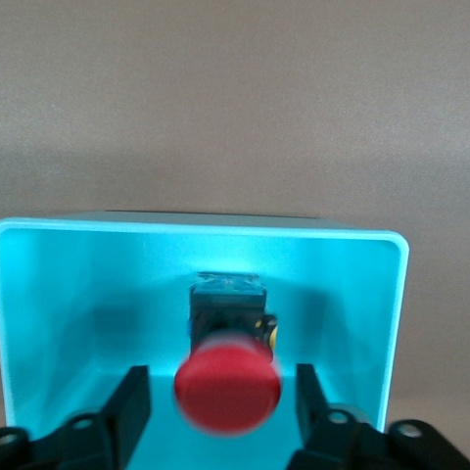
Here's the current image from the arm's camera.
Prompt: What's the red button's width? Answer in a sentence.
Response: To fit around the red button, the fingers should spread 3.5cm.

